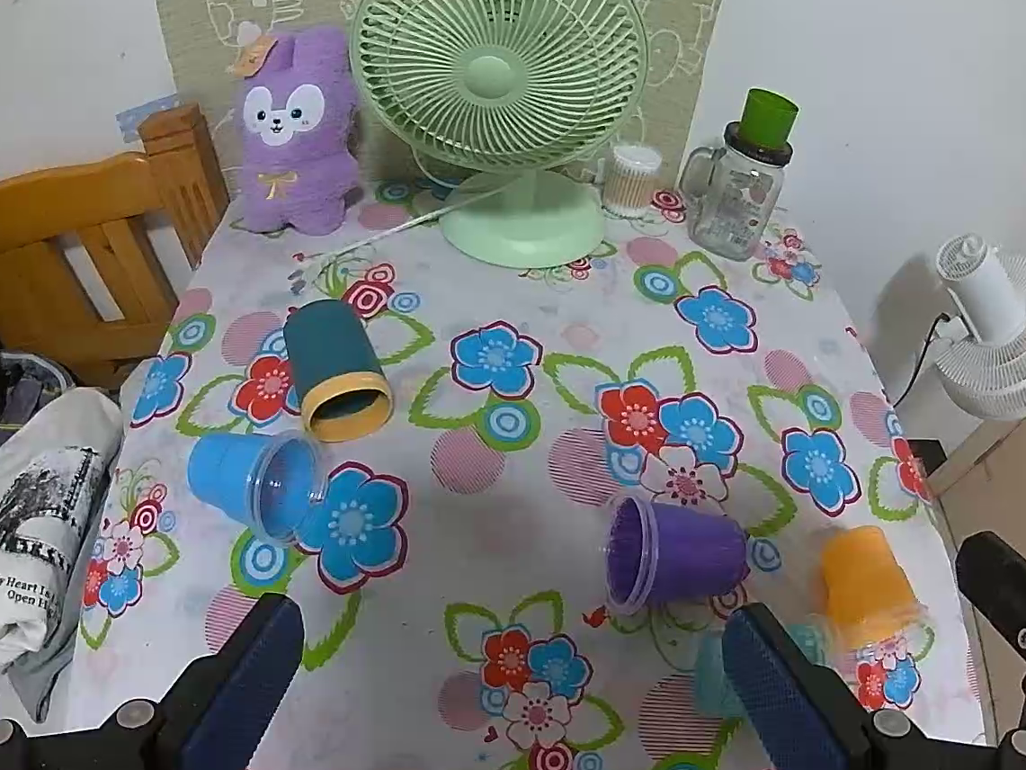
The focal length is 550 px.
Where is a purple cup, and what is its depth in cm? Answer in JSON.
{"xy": [665, 555], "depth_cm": 30.0}
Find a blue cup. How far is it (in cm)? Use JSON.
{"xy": [281, 498], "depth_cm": 37.3}
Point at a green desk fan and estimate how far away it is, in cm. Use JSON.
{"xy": [495, 48], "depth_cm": 30.0}
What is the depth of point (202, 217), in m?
0.558
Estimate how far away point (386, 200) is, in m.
0.579
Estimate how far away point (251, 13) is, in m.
0.397
